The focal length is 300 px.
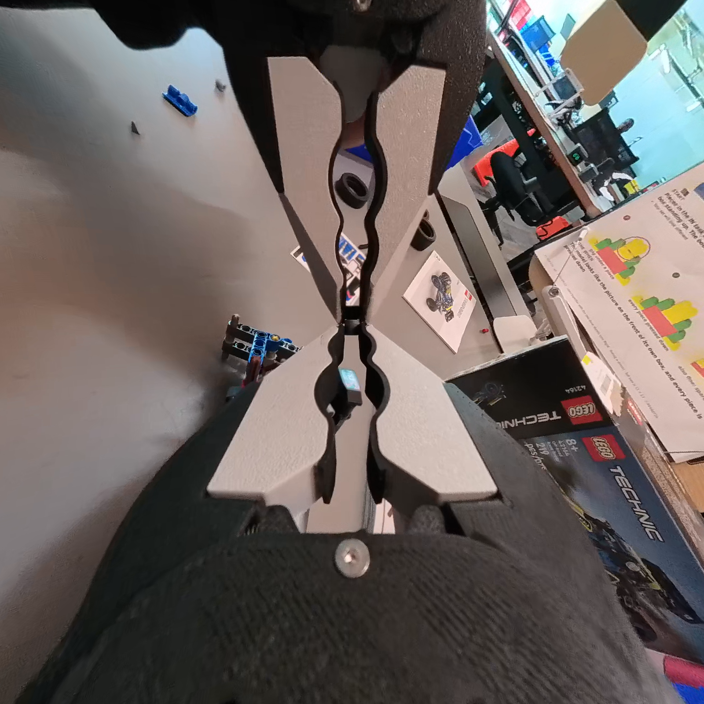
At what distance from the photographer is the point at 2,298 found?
6.15 inches

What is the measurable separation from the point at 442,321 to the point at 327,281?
0.286 meters

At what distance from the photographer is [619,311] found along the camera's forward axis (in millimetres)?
347

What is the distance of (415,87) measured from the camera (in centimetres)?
10.8

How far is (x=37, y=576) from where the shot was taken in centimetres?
13.0

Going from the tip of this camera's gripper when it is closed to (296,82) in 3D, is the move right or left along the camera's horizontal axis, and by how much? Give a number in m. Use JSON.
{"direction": "left", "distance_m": 0.019}

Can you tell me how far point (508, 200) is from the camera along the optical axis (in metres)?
2.076

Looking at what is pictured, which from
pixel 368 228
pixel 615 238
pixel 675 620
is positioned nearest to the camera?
pixel 368 228

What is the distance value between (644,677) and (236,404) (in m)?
0.091

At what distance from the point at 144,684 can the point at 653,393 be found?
1.508ft

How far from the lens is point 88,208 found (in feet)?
0.644

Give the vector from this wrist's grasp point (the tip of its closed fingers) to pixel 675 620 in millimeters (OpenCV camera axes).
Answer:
(240, 213, 67)

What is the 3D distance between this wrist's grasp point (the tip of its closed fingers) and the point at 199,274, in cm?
14.3

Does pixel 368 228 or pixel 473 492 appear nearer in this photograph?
pixel 473 492

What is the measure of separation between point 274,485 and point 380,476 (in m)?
0.025

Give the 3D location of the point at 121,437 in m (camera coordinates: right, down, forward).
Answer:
(-0.128, 0.048, 0.164)

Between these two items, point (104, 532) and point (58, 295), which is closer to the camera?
point (104, 532)

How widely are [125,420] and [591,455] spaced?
32.0 centimetres

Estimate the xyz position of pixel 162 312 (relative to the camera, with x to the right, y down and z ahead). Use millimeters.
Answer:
(-128, -27, 200)

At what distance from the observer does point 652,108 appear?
4314 mm

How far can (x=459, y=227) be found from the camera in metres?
0.540

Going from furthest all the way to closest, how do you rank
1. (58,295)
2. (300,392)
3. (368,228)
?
(58,295)
(368,228)
(300,392)

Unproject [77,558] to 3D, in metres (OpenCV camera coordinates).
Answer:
(-0.129, 0.097, 0.139)

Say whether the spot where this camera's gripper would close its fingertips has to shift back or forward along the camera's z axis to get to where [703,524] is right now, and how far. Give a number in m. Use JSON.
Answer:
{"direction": "forward", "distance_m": 0.081}

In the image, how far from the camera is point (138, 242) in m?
0.207

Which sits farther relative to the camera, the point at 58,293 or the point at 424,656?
the point at 58,293

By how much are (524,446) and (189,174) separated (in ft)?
1.223
